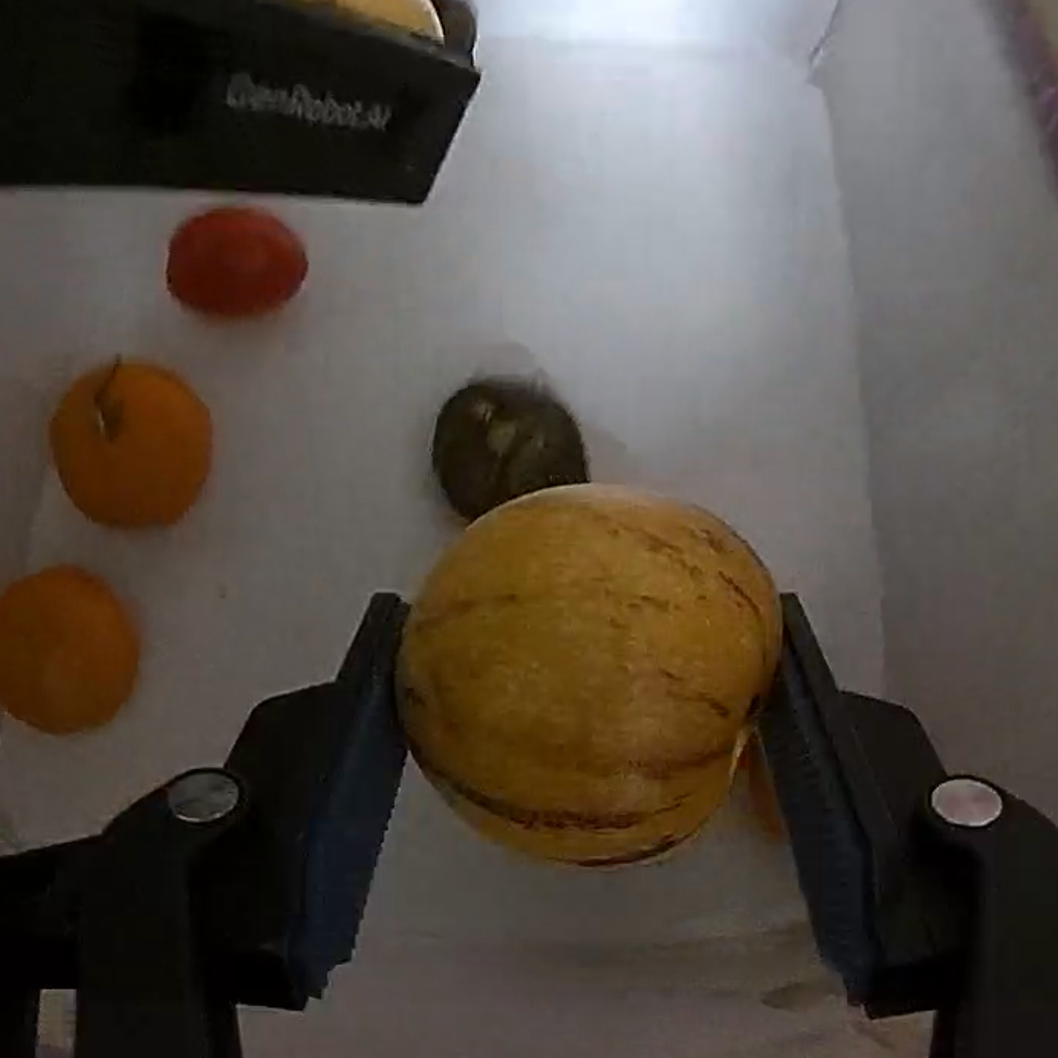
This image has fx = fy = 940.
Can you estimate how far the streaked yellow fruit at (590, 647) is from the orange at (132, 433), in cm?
16.7 centimetres
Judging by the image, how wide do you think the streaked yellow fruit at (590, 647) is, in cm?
3.9 centimetres
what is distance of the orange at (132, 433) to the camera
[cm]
21.4 centimetres
